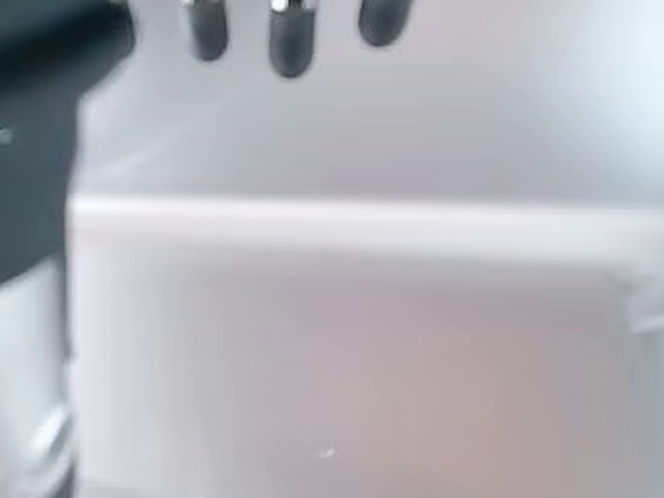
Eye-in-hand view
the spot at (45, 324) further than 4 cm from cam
Yes

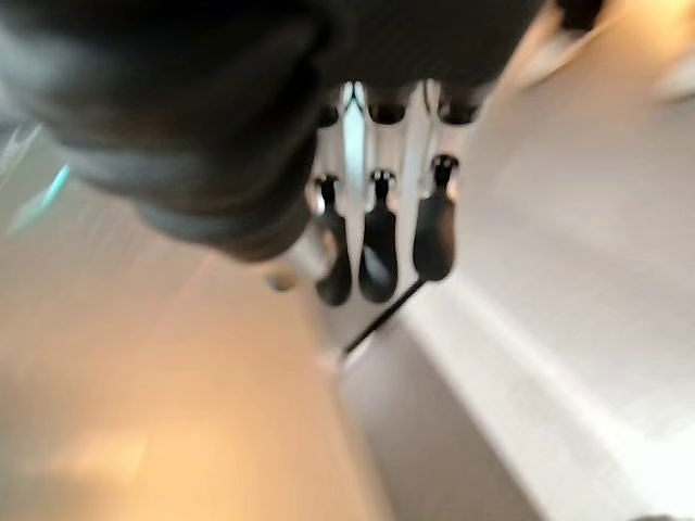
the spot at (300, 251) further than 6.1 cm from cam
Yes

